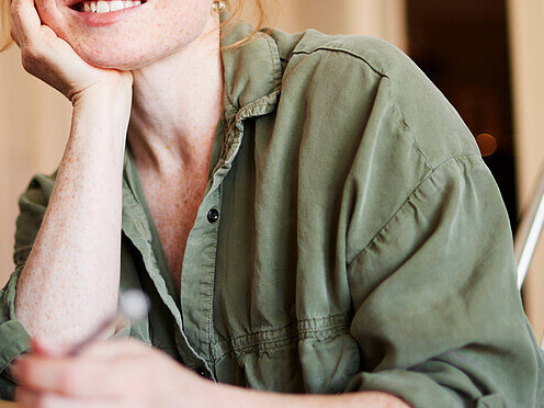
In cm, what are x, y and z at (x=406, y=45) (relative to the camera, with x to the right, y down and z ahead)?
(59, -71, 418)

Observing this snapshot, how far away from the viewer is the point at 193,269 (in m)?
1.00

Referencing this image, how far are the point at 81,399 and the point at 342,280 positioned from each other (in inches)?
16.9

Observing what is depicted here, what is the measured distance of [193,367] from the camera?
1.00 m

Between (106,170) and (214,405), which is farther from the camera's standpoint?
(106,170)

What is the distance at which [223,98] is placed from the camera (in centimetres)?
109

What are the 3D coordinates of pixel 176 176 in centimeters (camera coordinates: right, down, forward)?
(-12, -3, 112)

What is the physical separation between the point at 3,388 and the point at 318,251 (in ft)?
1.12

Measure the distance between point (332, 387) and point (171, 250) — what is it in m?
0.33

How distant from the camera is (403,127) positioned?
0.85m

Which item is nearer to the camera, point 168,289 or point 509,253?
point 509,253

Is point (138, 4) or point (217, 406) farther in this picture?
point (138, 4)

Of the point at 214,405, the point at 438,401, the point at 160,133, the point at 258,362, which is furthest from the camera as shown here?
the point at 160,133

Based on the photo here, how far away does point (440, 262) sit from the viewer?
749mm

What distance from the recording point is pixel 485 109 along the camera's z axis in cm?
557

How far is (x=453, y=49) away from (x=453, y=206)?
5.40 m

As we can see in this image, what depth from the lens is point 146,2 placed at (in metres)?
1.00

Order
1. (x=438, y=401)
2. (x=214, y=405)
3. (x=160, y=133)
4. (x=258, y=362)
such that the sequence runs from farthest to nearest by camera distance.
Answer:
(x=160, y=133) → (x=258, y=362) → (x=438, y=401) → (x=214, y=405)

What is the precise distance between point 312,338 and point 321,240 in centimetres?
9

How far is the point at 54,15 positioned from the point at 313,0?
341 cm

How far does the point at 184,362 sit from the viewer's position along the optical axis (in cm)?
101

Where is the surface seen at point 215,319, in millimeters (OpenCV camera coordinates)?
(-61, 122, 994)

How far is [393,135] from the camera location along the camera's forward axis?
2.78ft
